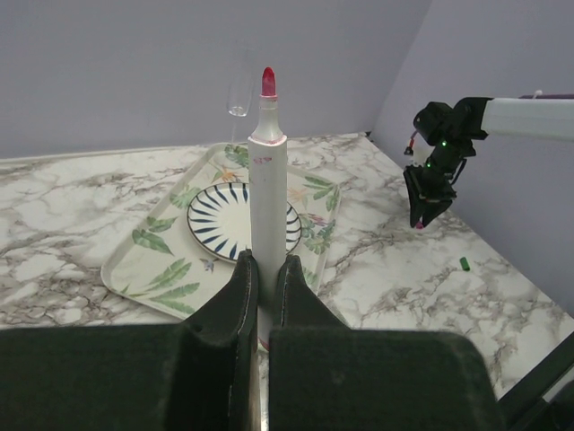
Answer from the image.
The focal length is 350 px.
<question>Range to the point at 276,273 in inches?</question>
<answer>4.7</answer>
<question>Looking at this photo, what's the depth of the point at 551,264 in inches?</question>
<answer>29.5</answer>
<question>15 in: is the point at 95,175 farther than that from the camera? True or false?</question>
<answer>True.</answer>
